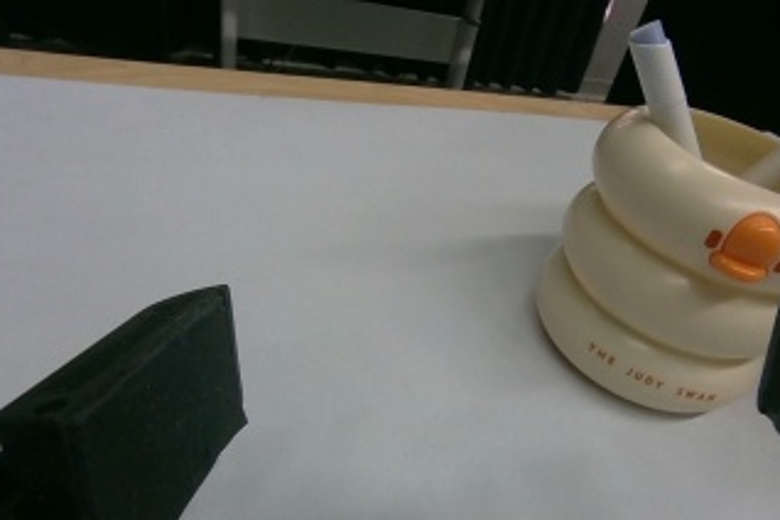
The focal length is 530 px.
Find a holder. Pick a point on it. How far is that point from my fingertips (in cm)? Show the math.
Where the fingertips would meet: pixel (494, 322), depth ≈ 11.4 cm
Holder: pixel (688, 275), depth ≈ 18.2 cm
Ahead = object depth - fingertip depth = 18.2 - 11.4 = 6.8 cm
Right of the fingertips ≈ 7.2 cm
Down from the fingertips ≈ -1.1 cm
Straight-line distance = √(ahead² + right² + down²) = √(6.8² + 7.2² + (-1.1)²) = 10.0 cm
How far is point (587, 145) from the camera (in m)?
0.453
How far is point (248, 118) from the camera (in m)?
0.333
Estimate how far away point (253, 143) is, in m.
0.312
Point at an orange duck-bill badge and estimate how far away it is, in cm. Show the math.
Pixel: (746, 246)
Opposite edges: (731, 276), (774, 219)
Apparent size = √((774 - 731)² + (276 - 219)²) = 71 px
Actual size ≈ 2.1 cm
Distance from the camera = focal length · actual size / apparent size = 530 · 2.1 / 71 = 15.7 cm
